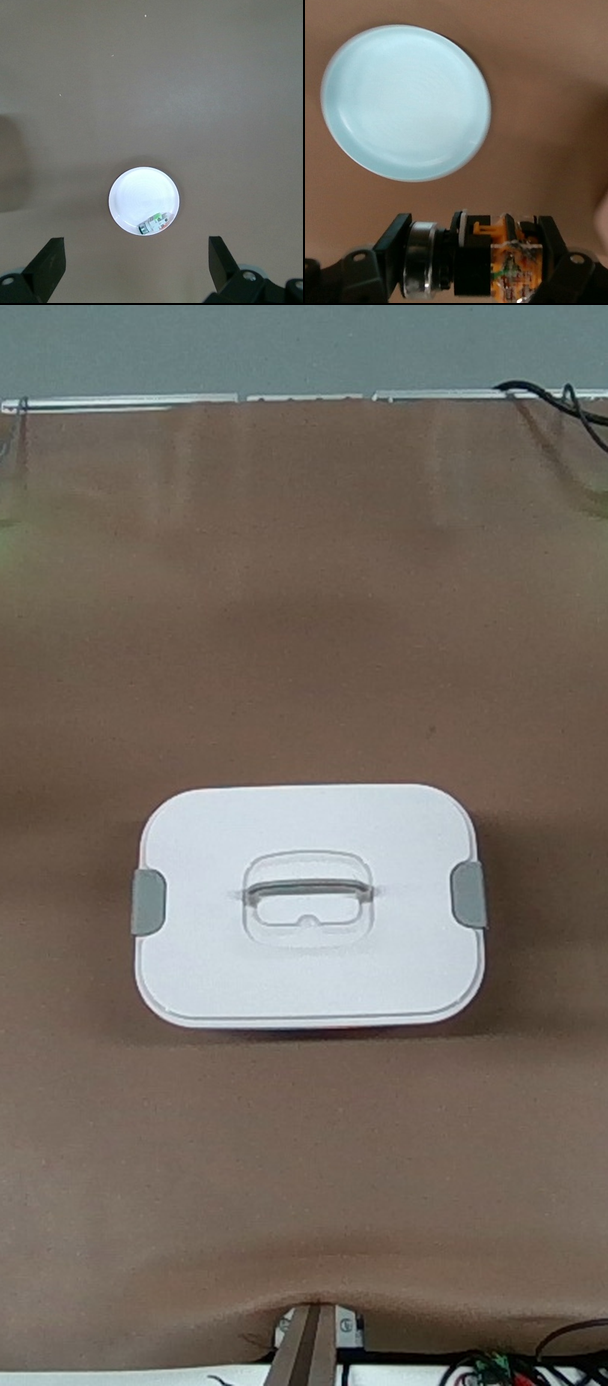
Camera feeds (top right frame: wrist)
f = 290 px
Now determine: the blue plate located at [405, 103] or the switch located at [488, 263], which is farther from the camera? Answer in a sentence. It's the blue plate.
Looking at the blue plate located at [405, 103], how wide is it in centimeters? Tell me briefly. About 18.7 centimetres, judging by the image.
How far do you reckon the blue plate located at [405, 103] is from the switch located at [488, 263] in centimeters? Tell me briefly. Roughly 25.4 centimetres in a straight line.
